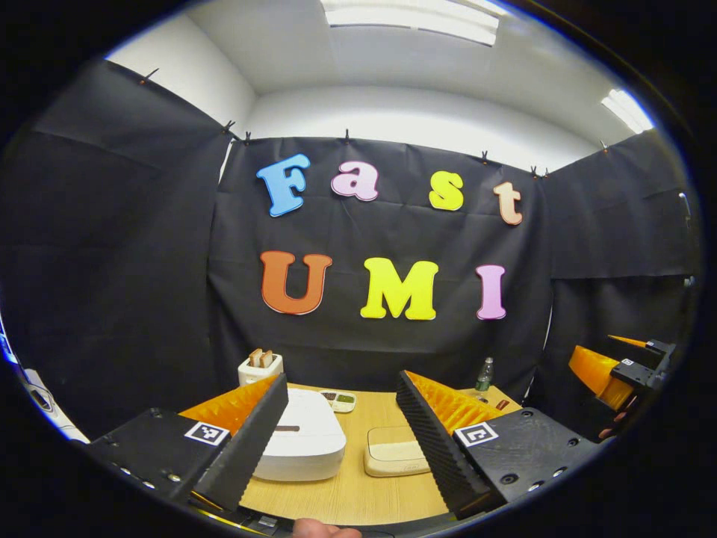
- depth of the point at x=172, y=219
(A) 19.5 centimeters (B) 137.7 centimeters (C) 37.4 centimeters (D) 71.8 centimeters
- (D)
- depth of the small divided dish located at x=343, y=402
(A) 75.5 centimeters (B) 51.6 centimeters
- (A)
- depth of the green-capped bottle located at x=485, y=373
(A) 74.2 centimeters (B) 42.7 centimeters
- (A)
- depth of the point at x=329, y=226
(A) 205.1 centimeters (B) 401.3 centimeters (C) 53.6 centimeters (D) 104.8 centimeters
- (D)
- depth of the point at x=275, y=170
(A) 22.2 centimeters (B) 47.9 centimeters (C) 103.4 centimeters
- (C)
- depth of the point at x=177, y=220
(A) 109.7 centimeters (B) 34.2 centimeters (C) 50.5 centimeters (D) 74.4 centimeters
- (D)
